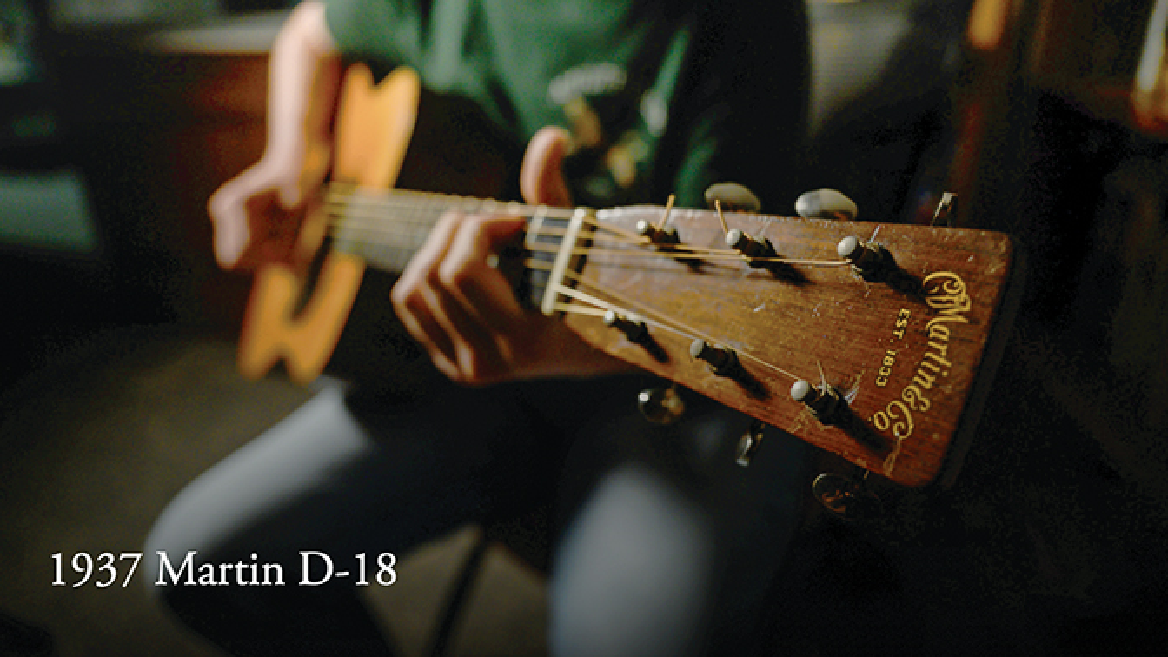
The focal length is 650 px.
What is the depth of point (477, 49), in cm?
40.4
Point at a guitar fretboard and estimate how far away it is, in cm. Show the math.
Position in the image: (416, 219)
Endpoints: (327, 214), (560, 238)
Apparent span = √((560 - 327)² + (238 - 214)²) = 234 px
True span ≈ 14.0 cm
Depth = focal length × true span / apparent span = 650 × 14.0 / 234 = 38.9 cm
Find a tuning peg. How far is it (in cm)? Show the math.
Position in the image: (847, 497)
Endpoints: (812, 484), (882, 511)
Apparent span = √((882 - 812)² + (511 - 484)²) = 75 px
True span ≈ 2.3 cm
Depth = focal length × true span / apparent span = 650 × 2.3 / 75 = 19.9 cm
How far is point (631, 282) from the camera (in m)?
0.26
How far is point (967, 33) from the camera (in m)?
0.38
